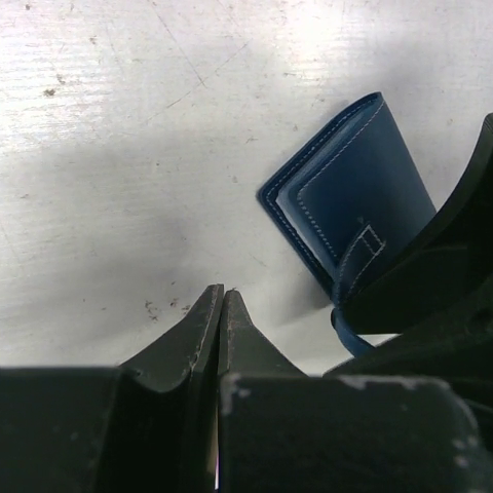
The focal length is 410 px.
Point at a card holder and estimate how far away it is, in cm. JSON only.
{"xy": [349, 200], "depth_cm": 19.6}
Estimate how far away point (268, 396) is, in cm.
3.2
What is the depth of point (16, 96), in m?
0.146
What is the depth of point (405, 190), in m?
0.210
